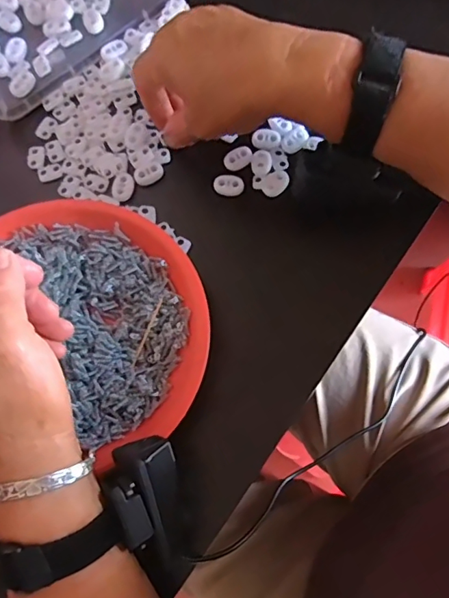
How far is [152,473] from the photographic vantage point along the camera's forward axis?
26.3 centimetres

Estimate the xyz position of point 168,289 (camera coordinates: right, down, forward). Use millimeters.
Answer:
(-38, -5, 346)

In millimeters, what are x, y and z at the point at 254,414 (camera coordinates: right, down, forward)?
(22, 83, 336)

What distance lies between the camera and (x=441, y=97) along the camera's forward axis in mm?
287

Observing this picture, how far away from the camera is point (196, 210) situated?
1.264 feet

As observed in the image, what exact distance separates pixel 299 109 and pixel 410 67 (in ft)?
0.220

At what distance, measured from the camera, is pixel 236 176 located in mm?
385

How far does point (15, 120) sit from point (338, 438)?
396 mm

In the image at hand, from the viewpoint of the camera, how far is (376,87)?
0.289 metres

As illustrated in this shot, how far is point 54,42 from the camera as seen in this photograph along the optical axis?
436mm

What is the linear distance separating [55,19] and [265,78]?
0.758 feet

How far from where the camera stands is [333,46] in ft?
0.977

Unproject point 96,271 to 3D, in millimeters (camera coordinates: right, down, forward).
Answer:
(-90, -17, 360)

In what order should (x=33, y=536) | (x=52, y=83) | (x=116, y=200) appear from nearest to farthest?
(x=33, y=536), (x=116, y=200), (x=52, y=83)

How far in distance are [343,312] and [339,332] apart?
0.60 inches

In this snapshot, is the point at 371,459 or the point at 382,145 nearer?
the point at 382,145

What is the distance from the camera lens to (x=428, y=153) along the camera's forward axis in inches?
12.02

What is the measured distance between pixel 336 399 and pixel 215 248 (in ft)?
0.641

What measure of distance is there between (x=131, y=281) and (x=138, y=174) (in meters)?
0.092

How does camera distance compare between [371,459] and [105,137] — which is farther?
[371,459]

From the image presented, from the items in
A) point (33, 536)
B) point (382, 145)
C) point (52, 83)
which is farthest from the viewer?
point (52, 83)

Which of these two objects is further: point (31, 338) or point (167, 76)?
point (167, 76)

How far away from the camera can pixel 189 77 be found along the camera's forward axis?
323 mm
